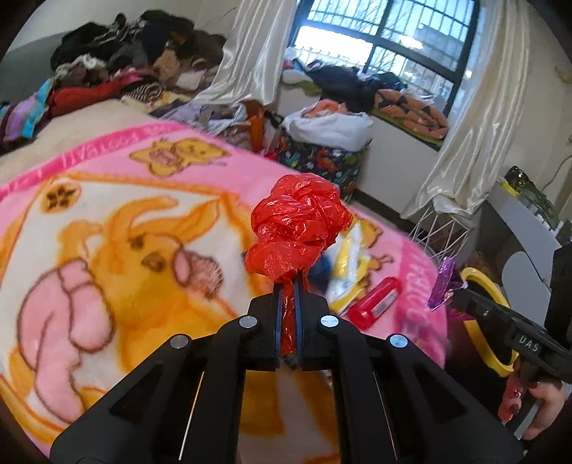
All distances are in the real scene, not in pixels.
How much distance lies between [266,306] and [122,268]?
19.4 cm

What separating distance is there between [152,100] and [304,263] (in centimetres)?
152.2

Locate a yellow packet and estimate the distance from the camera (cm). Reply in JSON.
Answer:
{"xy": [345, 264], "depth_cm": 25.2}

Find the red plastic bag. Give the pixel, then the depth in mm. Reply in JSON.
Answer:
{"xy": [298, 222], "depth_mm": 126}

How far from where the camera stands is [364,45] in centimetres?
153.5

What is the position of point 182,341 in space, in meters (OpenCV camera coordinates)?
(-0.037, 0.041, 0.065)

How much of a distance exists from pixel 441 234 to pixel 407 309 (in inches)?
48.56

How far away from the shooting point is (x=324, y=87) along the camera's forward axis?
4.334ft

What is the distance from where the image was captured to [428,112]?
108.5 centimetres

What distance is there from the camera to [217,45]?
124.9 centimetres

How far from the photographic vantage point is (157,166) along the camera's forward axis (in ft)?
1.21

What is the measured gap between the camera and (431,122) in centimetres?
109.4

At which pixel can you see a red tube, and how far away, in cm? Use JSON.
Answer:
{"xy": [374, 303], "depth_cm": 22.9}

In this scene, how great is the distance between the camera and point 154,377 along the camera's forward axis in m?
0.05

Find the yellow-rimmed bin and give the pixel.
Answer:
(480, 285)

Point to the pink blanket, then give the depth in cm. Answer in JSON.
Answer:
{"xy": [107, 221], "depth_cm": 22.8}

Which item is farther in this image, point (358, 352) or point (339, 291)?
point (339, 291)

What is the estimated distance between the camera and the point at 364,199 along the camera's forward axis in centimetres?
157.3

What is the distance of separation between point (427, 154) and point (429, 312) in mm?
1304

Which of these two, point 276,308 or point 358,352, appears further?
point 276,308

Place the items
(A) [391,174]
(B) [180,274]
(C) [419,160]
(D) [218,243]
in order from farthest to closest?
1. (A) [391,174]
2. (C) [419,160]
3. (D) [218,243]
4. (B) [180,274]

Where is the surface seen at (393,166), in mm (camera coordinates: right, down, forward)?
(739, -416, 1353)
